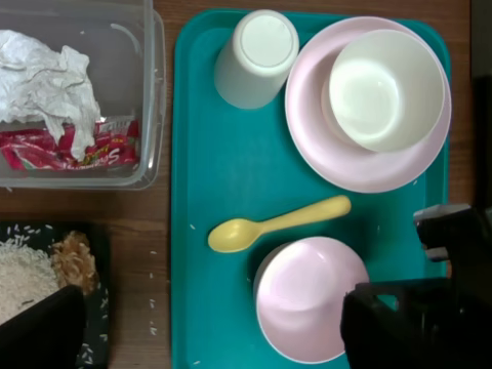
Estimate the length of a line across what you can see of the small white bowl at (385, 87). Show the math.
Real size ≈ 12.0 cm
Opposite edges: (387, 30), (387, 151)
Size in the image = 151 − 30 = 121 px
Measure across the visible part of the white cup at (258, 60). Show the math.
Real size ≈ 5.9 cm
Opposite edges: (227, 42), (286, 77)
Size in the image = √((286 − 227)² + (77 − 42)²) = 69 px
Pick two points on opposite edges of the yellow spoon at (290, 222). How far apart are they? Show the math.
Real size ≈ 15.8 cm
Opposite edges: (208, 241), (350, 209)
Size in the image = √((350 − 208)² + (241 − 209)²) = 146 px
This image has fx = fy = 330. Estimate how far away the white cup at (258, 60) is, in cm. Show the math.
Distance from the camera = focal length × real size ÷ size in the image = 330 × 5.9 ÷ 69 = 28.2 cm
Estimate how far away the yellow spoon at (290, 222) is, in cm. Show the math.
Distance from the camera = focal length × real size ÷ size in the image = 330 × 15.8 ÷ 146 = 35.7 cm
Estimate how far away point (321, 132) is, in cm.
36.5
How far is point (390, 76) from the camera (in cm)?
36.9
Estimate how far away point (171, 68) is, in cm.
35.1
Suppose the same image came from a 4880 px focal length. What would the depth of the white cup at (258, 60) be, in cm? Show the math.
Distance from the camera = focal length × real size ÷ size in the image = 4880 × 5.9 ÷ 69 = 417.3 cm
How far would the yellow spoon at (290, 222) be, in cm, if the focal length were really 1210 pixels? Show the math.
Distance from the camera = focal length × real size ÷ size in the image = 1210 × 15.8 ÷ 146 = 130.9 cm
